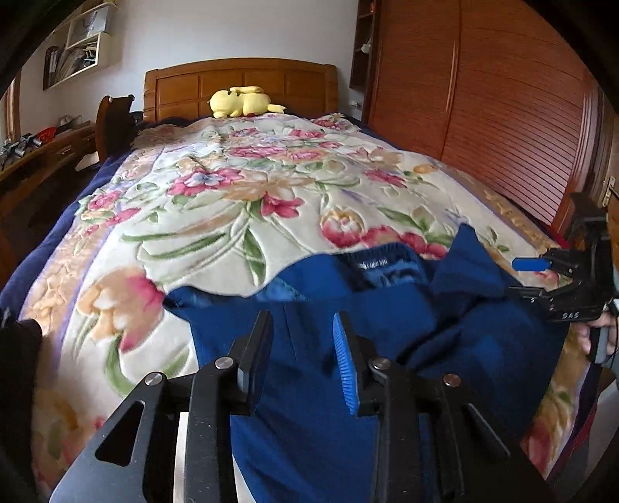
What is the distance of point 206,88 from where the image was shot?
119.3 centimetres

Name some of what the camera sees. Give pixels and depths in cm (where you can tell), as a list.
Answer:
- slatted wooden wardrobe [503, 115]
- wooden headboard [240, 83]: 125.3 cm
- dark cloth [17, 371]
- dark blue garment [444, 348]
- flowered bedspread [247, 201]: 47.4 cm

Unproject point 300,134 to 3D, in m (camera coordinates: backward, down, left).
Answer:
(-1.063, -0.619, 0.015)

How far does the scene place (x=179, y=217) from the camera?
1.349 ft

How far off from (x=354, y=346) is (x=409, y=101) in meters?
1.413

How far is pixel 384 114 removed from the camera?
1.239 meters

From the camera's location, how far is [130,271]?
28.9 centimetres

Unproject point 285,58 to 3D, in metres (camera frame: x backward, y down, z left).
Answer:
(-1.286, -1.475, 0.130)

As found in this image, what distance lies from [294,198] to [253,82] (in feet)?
4.500

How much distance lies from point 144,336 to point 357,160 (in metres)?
0.802

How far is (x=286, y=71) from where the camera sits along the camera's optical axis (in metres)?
1.306

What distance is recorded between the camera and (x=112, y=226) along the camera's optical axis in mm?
387

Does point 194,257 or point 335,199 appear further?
point 335,199

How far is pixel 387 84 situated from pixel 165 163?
1324 millimetres

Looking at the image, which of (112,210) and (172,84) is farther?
(172,84)

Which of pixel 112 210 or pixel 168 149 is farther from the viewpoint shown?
pixel 168 149

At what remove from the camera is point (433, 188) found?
0.626 m

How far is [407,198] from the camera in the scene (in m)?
0.563
